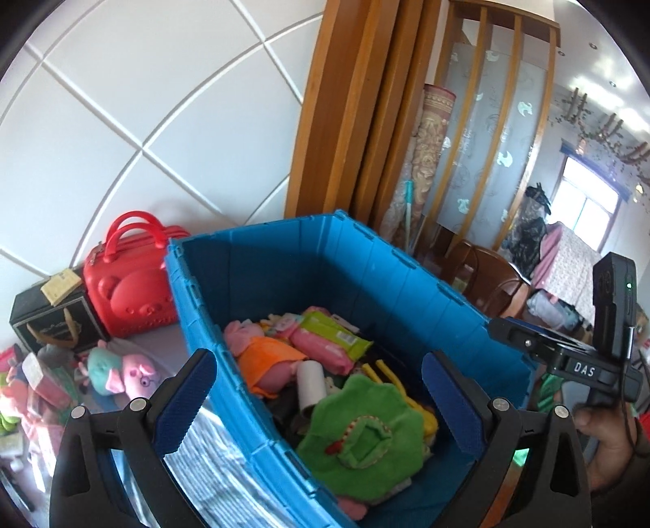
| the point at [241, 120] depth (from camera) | 56.6cm |
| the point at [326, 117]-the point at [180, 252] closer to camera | the point at [180, 252] |
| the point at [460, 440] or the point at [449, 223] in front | the point at [460, 440] |
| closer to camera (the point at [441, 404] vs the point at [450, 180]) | the point at [441, 404] |
